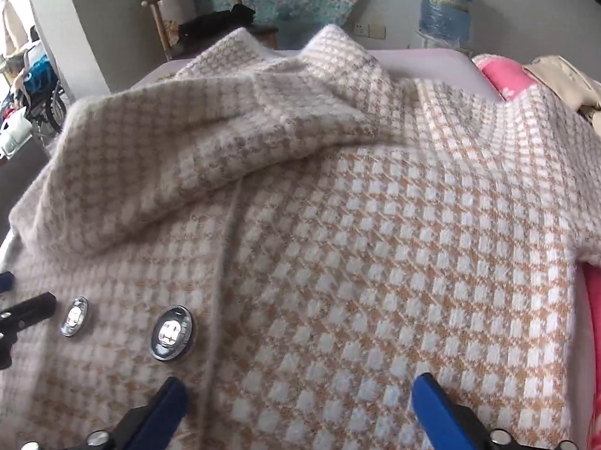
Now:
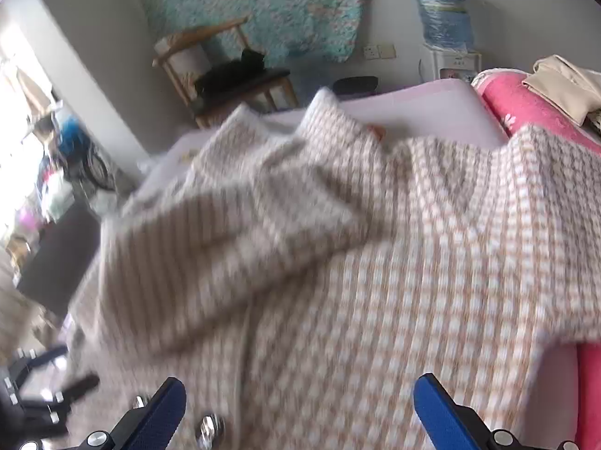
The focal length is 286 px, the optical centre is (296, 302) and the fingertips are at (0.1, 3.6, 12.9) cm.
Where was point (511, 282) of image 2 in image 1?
[532, 195]
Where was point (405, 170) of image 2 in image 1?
[412, 99]
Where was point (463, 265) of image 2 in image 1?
[483, 174]
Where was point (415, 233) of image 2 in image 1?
[426, 146]
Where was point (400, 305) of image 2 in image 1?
[422, 198]
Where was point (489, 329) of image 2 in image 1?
[519, 231]
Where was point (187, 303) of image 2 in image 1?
[160, 176]
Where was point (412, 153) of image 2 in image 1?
[419, 88]
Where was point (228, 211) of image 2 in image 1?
[224, 97]
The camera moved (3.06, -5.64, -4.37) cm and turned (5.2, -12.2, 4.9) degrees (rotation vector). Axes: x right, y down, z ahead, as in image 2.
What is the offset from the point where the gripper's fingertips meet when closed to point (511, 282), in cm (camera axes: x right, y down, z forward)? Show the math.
In image 1: (532, 195)
Lens distortion: too large to triangulate
Estimated depth ≈ 13.6 cm
Right of the camera ≈ 13.0 cm
Down from the camera ≈ -1.2 cm
Offset = (right, down, depth) - fingertips = (13.0, -1.2, 13.6) - (0.1, 3.6, 12.9) = (12.9, -4.8, 0.7) cm
Would closing now pinch that exact spot? no
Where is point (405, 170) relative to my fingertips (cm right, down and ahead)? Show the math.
In image 1: (412, 99)
Lens distortion: too large to triangulate
Estimated depth ≈ 23.3 cm
Right of the camera ≈ 10.2 cm
Down from the camera ≈ -12.4 cm
Offset = (right, down, depth) - fingertips = (10.2, -12.4, 23.3) - (0.1, 3.6, 12.9) = (10.1, -16.0, 10.4) cm
Would closing now pinch that exact spot? no
